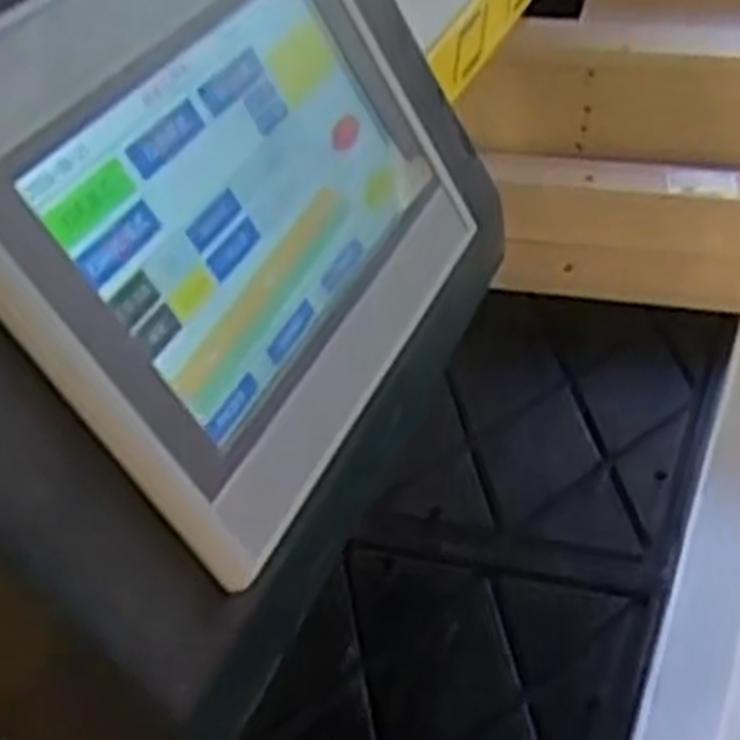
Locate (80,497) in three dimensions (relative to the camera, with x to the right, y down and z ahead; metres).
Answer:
(-0.070, 0.032, 0.292)

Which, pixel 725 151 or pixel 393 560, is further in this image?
pixel 725 151

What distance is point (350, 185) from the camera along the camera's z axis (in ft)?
1.308

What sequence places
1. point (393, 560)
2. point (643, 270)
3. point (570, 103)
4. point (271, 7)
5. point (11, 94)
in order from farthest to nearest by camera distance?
point (570, 103)
point (643, 270)
point (393, 560)
point (271, 7)
point (11, 94)

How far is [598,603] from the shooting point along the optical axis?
69.3 cm

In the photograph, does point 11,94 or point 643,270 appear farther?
point 643,270

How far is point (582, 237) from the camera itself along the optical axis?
0.965 metres

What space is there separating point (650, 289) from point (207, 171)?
2.177 ft

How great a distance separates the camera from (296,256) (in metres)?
0.369

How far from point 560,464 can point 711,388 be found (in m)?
0.164

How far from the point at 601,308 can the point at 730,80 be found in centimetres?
24.5

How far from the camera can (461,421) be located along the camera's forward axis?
82.2 cm

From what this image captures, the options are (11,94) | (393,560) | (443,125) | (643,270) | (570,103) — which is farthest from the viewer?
(570,103)

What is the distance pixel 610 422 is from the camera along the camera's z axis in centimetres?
82.6

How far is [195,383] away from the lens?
32.3cm

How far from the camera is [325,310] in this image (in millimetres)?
374

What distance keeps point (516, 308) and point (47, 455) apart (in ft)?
2.232

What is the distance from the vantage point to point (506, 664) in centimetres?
67.3

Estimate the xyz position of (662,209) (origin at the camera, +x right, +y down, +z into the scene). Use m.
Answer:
(0.246, -0.135, 0.934)

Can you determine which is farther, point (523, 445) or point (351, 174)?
point (523, 445)

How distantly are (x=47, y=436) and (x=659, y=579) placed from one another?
0.507m

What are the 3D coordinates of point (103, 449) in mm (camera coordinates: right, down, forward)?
(-66, 21, 299)

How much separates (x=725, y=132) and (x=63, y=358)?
85.2 cm
